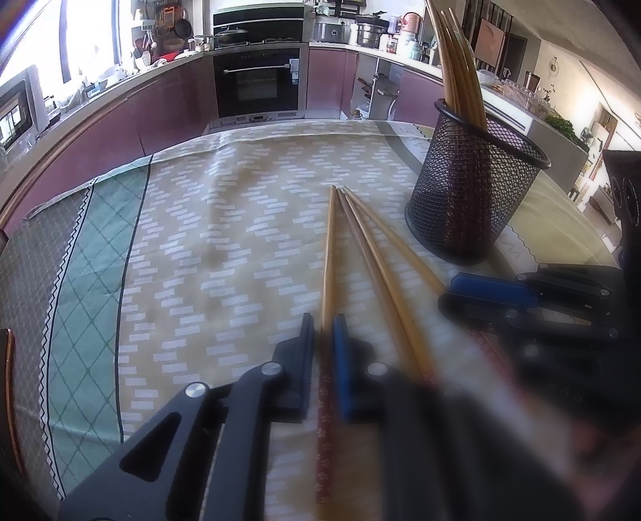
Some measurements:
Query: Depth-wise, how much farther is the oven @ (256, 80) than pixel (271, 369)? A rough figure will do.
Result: approximately 1.6 meters
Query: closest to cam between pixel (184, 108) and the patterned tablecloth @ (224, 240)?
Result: the patterned tablecloth @ (224, 240)
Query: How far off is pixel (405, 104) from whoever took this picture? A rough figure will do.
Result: approximately 1.1 meters
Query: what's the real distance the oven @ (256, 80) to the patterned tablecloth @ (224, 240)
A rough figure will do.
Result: approximately 2.3 meters
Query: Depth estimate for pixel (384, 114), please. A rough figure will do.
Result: approximately 1.4 meters
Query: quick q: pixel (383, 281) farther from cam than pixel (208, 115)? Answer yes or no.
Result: no
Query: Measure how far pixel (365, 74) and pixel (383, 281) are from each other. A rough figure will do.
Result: approximately 1.9 meters
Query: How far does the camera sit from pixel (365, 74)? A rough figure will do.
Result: approximately 1.5 meters
